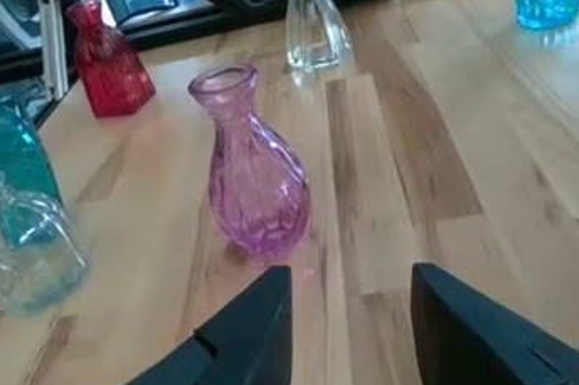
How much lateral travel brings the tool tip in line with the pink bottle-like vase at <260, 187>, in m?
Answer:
0.034 m left, more or less.
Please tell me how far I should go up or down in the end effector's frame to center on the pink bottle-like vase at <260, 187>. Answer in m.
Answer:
It's 0.049 m down.
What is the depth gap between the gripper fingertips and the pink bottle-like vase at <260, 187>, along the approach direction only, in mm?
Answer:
Approximately 193 mm.
